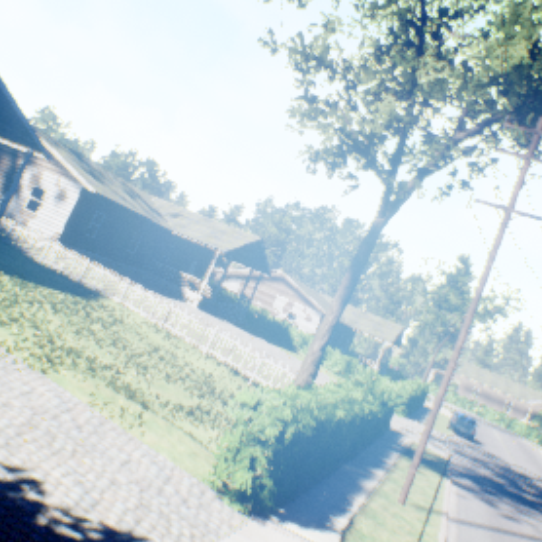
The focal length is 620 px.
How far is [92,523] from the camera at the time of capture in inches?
356

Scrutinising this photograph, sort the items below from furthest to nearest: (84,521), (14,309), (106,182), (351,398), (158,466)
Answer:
(106,182)
(351,398)
(14,309)
(158,466)
(84,521)

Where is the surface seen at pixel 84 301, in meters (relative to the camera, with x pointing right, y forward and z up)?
(-7.32, 25.09, -1.06)

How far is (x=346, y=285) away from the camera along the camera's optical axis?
24265 mm

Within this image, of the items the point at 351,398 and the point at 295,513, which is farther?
the point at 351,398

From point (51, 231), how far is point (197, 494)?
27182 mm

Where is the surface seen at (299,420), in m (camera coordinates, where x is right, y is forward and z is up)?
(0.56, 12.33, -2.81)

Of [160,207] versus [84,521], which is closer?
[84,521]

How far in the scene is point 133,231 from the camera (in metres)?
42.2

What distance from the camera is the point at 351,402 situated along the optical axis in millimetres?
18478

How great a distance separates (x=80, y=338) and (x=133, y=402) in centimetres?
483

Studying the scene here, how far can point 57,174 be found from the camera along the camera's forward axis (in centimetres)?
3641

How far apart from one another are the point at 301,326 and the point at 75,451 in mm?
47102

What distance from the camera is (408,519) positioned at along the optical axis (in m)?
16.4

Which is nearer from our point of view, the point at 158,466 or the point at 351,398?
the point at 158,466

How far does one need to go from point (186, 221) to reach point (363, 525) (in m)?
35.4

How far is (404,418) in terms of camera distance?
42.4m

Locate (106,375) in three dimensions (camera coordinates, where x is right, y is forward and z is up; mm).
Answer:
(-4259, 16675, -2617)

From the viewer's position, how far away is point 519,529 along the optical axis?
21.7 metres

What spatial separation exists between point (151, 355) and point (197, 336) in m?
8.29

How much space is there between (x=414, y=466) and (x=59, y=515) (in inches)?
454

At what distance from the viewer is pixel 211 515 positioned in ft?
37.1

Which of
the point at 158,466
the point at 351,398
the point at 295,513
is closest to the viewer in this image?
the point at 158,466
